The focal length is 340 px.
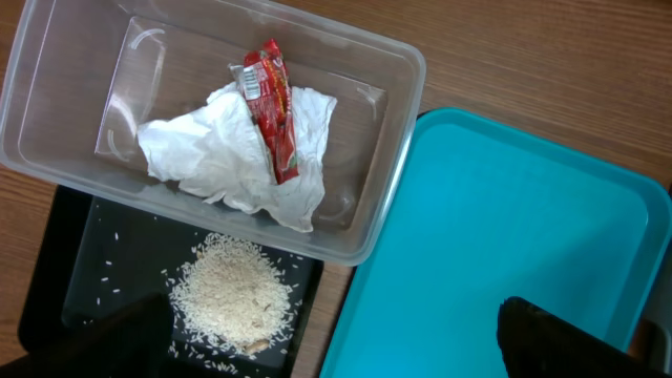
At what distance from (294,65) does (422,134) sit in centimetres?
15.6

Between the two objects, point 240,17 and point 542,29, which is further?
point 542,29

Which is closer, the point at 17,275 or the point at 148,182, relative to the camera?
the point at 148,182

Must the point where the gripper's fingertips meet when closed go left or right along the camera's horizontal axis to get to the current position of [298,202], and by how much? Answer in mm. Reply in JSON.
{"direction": "left", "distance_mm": 39}

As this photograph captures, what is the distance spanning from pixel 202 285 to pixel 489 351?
1.070ft

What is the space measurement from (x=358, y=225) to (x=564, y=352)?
0.919 ft

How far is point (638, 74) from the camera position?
1.226 ft

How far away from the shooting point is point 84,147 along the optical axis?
349mm

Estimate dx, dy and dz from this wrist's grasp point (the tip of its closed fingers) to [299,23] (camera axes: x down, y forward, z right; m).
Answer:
(-0.169, 0.181, -0.030)

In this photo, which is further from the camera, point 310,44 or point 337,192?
point 337,192

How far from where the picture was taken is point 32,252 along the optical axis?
367 millimetres

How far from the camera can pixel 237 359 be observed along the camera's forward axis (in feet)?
1.227

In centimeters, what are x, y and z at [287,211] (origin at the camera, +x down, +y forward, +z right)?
(2.1, 34.0, -5.0)

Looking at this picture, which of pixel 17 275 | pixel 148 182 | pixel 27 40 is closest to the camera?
pixel 27 40

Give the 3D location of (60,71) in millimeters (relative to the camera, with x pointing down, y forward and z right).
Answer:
(-105, 300, -247)

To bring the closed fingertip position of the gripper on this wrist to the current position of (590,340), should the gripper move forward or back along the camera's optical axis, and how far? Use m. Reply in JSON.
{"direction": "back", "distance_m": 0.028}

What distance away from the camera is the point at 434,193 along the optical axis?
1.218 feet

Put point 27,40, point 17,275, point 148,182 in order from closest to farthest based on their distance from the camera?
point 27,40 < point 148,182 < point 17,275

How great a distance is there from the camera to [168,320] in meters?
0.094

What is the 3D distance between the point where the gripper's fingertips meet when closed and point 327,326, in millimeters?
304

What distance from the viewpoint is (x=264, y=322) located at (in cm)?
37.1

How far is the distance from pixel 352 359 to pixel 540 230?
25.2 centimetres

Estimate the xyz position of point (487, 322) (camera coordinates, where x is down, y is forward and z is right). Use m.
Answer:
(0.147, 0.377, 0.167)

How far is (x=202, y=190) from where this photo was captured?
34.3cm

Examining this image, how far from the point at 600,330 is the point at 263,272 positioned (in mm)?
381

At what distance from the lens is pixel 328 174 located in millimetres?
370

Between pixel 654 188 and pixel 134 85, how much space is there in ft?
1.869
